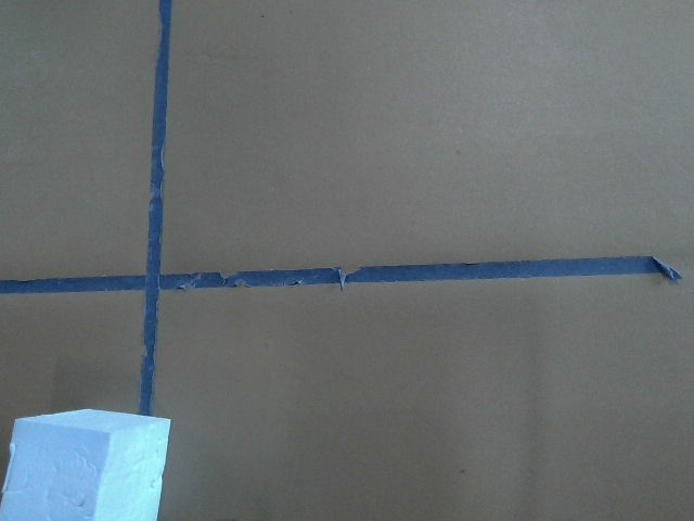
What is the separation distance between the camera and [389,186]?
1.037 ft

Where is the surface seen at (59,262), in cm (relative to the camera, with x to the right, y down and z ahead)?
(-19.8, 0.2, 34.4)

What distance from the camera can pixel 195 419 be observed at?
0.310 meters

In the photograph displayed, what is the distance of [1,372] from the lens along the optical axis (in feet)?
1.103

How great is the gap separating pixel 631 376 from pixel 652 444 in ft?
0.121

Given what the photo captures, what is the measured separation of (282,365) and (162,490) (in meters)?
0.105

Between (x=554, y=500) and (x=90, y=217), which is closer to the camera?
(x=554, y=500)

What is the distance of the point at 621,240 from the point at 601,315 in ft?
0.149

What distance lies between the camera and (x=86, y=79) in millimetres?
365

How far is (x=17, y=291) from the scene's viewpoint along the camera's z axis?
345 millimetres

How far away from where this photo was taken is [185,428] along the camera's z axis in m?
0.310

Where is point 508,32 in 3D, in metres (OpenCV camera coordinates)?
(0.102, -0.146, 0.322)

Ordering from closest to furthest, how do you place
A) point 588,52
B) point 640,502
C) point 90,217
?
point 640,502 < point 588,52 < point 90,217

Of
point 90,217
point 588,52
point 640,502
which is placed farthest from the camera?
point 90,217

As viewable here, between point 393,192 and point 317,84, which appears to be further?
point 317,84

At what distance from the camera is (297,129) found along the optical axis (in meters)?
0.333

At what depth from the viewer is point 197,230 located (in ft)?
1.087

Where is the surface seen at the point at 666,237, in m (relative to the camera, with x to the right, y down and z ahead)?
(0.182, -0.012, 0.286)

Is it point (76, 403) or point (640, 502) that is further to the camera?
point (76, 403)

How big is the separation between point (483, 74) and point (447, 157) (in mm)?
60

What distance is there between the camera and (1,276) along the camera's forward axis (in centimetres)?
34.9

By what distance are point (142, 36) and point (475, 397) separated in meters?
0.337

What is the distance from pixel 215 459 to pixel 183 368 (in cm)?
5.9
